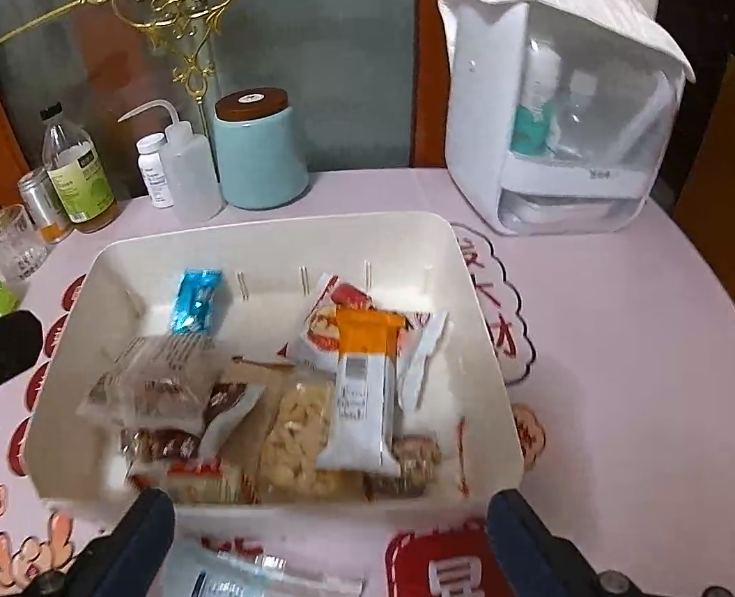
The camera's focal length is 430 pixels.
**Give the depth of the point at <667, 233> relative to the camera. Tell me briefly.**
It's roughly 51.9 cm from the lens.

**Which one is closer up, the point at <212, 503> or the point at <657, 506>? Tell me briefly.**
The point at <212, 503> is in front.

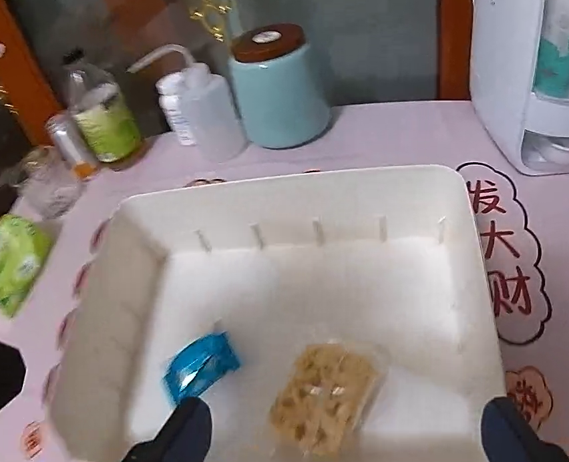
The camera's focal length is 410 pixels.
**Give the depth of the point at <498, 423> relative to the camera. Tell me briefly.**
It's roughly 8.7 cm from the lens.

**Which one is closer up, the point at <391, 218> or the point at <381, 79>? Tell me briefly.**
The point at <391, 218> is in front.

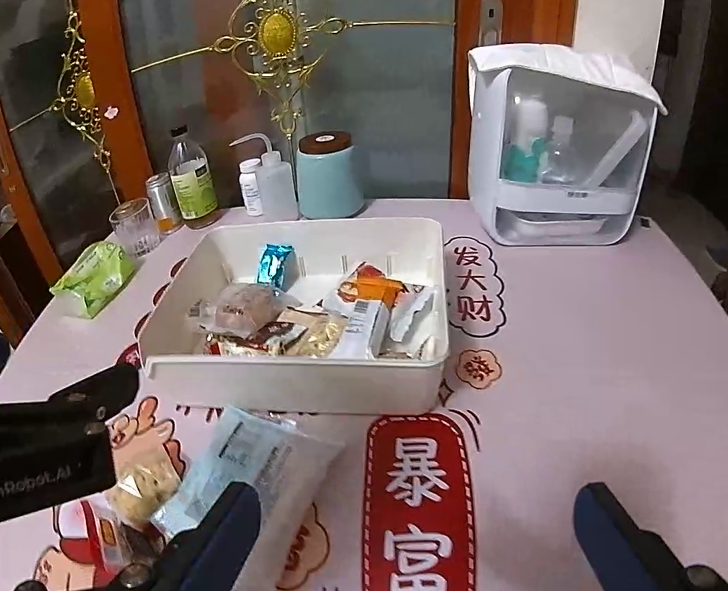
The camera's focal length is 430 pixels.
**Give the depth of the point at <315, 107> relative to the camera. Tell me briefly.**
It's roughly 70.5 cm from the lens.

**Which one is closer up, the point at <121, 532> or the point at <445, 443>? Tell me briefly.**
The point at <121, 532> is in front.

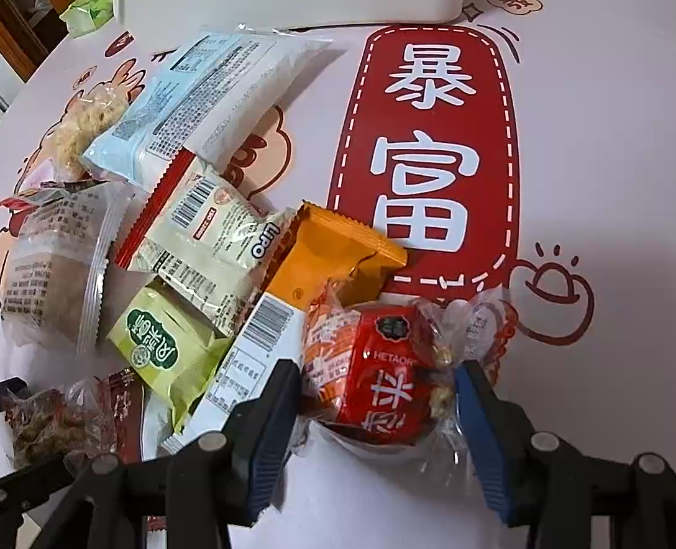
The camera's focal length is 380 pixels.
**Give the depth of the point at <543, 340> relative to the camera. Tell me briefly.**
It's roughly 13.5 cm from the lens.

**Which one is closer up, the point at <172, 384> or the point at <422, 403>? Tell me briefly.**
The point at <422, 403> is in front.

